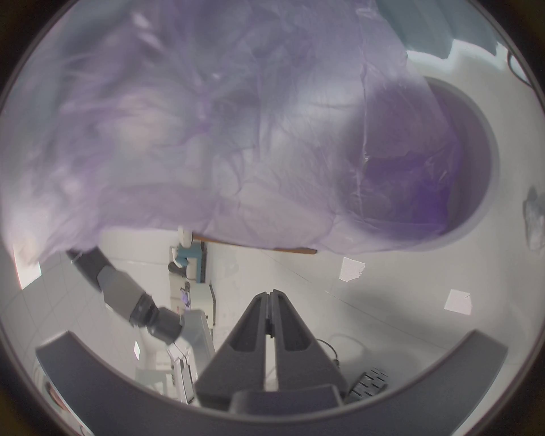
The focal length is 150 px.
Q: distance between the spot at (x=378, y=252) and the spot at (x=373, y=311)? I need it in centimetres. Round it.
around 16 centimetres
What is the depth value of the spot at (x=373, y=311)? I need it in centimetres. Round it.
around 31 centimetres
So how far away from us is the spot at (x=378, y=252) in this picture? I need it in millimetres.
around 329 millimetres
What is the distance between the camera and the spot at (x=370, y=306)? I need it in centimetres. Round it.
around 32 centimetres
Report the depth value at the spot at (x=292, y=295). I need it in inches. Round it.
around 24 inches
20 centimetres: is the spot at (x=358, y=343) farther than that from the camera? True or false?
true
